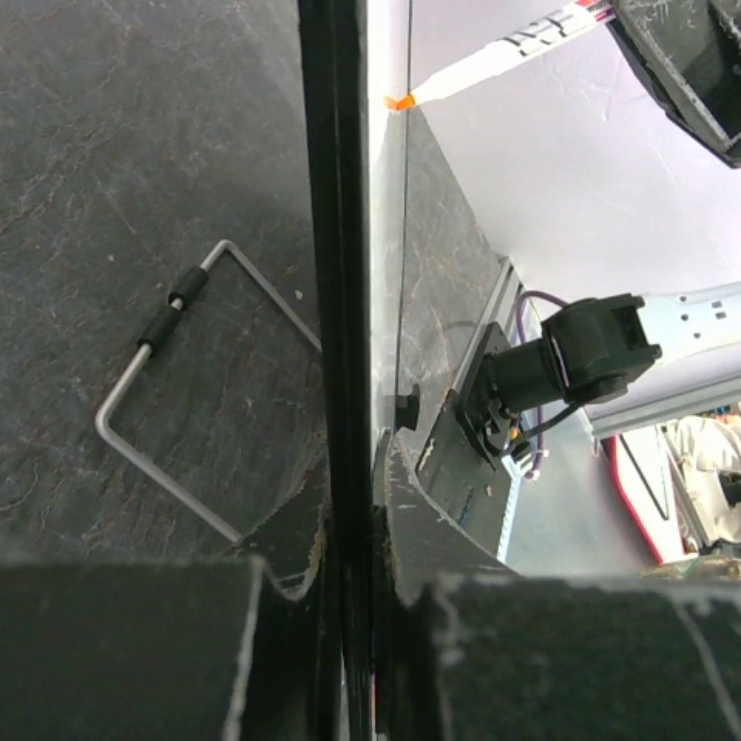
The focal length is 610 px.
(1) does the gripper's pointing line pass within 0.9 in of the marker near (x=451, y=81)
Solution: no
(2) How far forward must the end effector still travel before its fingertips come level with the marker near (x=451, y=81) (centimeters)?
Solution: 12.4 cm
